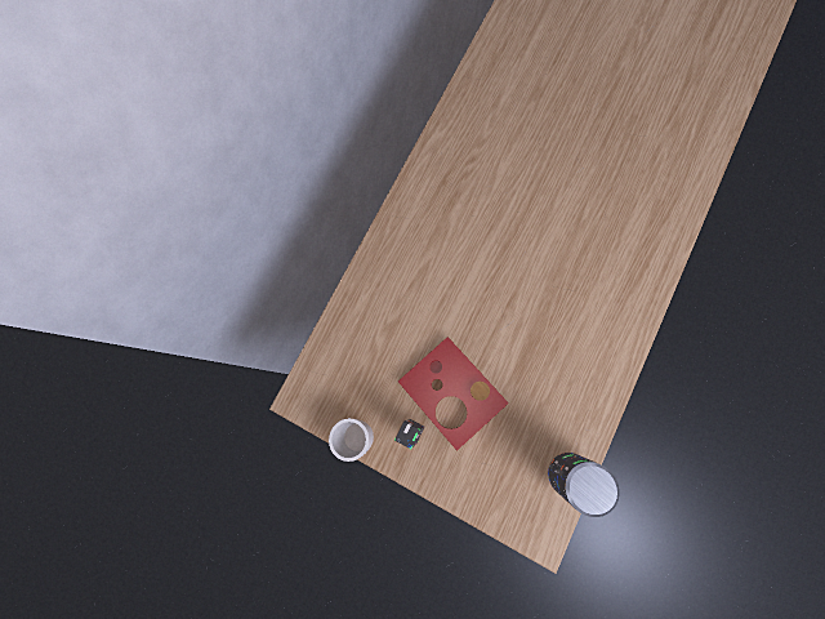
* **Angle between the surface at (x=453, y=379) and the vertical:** 90 degrees
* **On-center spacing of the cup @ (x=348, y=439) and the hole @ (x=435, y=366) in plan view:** 17.3 cm
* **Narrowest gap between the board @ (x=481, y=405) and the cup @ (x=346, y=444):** 8.1 cm
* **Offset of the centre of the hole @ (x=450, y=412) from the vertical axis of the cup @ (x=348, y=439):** 15.9 cm
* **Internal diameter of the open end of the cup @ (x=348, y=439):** 5.3 cm
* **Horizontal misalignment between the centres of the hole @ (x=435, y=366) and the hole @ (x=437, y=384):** 2.9 cm
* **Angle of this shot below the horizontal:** 76 degrees
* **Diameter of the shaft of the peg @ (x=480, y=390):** 3.0 cm
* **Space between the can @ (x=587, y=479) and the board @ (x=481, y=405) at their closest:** 10.6 cm
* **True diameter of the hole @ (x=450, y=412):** 5.2 cm
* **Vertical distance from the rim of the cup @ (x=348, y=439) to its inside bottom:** 5.5 cm
